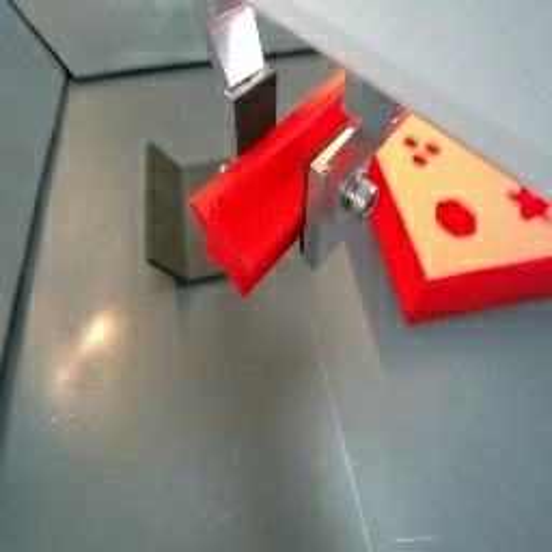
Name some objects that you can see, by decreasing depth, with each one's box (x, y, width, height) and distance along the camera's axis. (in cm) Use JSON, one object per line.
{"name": "red shape sorter box", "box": [371, 114, 181, 207], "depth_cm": 28.8}
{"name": "gray metal bracket", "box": [302, 73, 97, 197], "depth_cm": 12.2}

